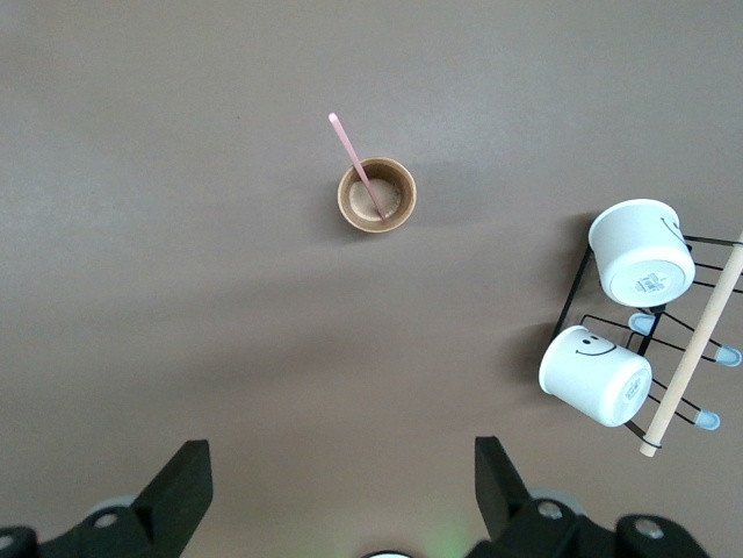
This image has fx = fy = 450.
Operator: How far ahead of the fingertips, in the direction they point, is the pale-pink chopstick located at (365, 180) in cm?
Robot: 36.4 cm
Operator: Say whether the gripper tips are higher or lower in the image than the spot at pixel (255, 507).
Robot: higher
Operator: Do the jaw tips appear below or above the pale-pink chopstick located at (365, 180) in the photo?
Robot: below
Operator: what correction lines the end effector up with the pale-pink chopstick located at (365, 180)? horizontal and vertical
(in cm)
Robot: right by 0.4 cm, up by 13.2 cm
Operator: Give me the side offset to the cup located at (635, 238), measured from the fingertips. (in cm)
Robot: right by 28.4 cm
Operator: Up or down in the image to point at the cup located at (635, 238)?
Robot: up
